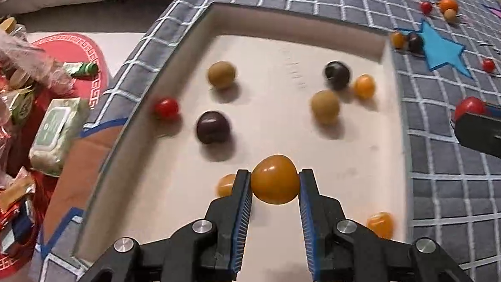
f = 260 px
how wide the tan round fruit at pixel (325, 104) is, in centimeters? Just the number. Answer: 2.4
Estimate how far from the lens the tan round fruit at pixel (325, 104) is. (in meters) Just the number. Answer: 0.204
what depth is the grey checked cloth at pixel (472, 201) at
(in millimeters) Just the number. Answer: 177
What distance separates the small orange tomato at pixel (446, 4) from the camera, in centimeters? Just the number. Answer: 36.1
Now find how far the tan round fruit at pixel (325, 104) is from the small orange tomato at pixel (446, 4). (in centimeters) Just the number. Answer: 35.9
